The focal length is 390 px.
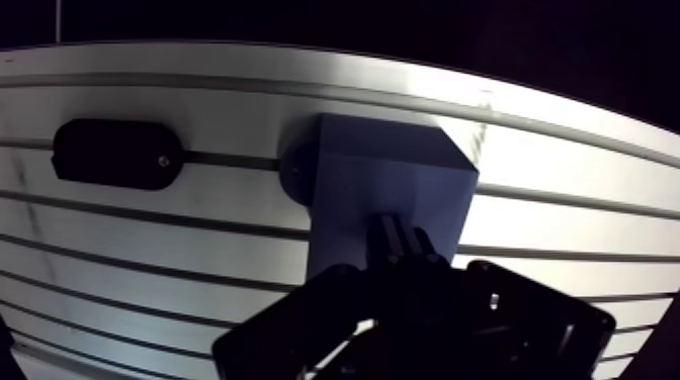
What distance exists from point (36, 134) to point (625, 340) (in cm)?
62.4

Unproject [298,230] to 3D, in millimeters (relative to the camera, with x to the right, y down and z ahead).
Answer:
(-19, 26, 271)

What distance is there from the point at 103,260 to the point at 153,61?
6.96 inches

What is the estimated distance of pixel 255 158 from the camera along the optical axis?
0.815 feet

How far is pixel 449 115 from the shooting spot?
23.1 cm

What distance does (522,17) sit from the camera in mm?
201

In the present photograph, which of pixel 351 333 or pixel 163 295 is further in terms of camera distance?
pixel 163 295

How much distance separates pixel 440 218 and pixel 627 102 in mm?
194

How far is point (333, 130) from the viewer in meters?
0.198

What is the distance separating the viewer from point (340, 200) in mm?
174

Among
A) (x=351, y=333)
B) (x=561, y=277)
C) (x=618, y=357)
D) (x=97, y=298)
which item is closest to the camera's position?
(x=351, y=333)

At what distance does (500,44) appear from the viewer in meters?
0.209

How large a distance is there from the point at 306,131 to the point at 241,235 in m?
0.089

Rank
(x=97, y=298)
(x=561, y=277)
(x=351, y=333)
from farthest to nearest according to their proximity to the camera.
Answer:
(x=97, y=298)
(x=561, y=277)
(x=351, y=333)

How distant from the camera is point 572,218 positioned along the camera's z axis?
0.850ft

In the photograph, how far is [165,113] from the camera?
229 millimetres

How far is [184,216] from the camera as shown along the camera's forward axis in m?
0.268

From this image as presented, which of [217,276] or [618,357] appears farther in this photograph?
[618,357]

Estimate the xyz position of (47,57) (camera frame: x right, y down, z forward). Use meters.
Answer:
(-0.195, -0.096, 0.208)

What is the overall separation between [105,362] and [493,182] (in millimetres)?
420

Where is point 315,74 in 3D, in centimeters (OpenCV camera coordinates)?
(-0.6, -6.9, 21.8)

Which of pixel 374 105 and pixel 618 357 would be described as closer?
pixel 374 105

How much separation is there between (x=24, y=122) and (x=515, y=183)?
14.41 inches
